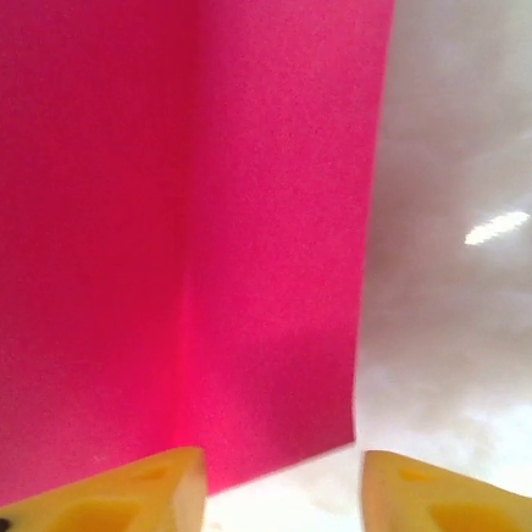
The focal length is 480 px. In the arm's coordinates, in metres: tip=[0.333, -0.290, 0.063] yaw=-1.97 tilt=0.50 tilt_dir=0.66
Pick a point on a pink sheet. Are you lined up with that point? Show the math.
Pink sheet: at (134, 177)
Going straight down, the gripper lands at: (354, 389)
Error right in the picture ≈ -0.060 m
Error up in the picture ≈ 0.057 m
Picture right, in the arm's axes = (cos(yaw), sin(yaw)) = (cos(-1.97), sin(-1.97)) = (-0.389, -0.921)
Picture up, in the arm's axes = (-sin(yaw), cos(yaw)) = (0.921, -0.389)
Move = error right × picture right + error up × picture up = -0.060 × (-0.389, -0.921) + 0.057 × (0.921, -0.389) = (0.076, 0.033) m
New position = tip + move = (0.333, -0.290) + (0.076, 0.033) = (0.409, -0.257) m
Length of the move = √(0.076² + 0.033²) = 0.083 m
Lined up (within 0.02 m)? 0.083 ≥ 0.02, so no
